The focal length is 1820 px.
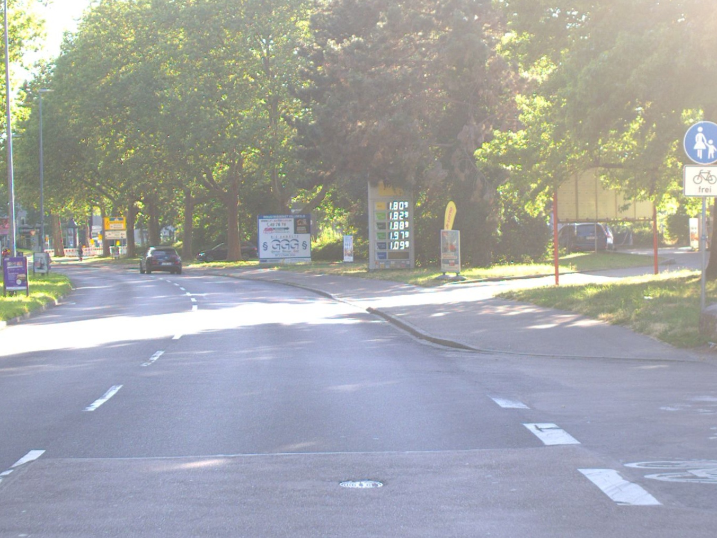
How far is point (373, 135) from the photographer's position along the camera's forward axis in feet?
213

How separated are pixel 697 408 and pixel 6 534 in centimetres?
834

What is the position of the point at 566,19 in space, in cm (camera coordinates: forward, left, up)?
(4041, -463, 551)

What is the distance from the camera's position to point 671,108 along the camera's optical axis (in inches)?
1228

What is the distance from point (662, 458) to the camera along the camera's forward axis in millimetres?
12477

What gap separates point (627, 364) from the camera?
22.7 m

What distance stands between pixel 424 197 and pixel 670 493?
61.0 metres

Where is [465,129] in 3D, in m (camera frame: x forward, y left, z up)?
(65.50, -3.85, 4.98)

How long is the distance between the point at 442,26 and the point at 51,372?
42.7m

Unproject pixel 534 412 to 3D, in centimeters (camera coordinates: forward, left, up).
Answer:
(1599, -155, -125)

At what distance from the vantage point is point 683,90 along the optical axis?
31248 millimetres

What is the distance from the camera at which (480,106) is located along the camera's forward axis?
215ft

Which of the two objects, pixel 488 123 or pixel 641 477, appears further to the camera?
pixel 488 123

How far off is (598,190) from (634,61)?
15.1 meters

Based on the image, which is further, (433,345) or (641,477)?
(433,345)

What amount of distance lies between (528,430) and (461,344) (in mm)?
11234

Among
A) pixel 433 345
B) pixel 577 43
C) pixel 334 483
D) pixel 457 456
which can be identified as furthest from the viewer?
pixel 577 43

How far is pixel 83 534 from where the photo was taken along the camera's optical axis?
945 centimetres

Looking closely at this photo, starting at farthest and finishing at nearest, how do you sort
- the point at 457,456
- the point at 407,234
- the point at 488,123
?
the point at 407,234, the point at 488,123, the point at 457,456

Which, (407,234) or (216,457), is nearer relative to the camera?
(216,457)

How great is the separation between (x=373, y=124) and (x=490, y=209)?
5.22 m

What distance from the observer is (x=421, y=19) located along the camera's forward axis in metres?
63.4

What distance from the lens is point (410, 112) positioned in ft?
231
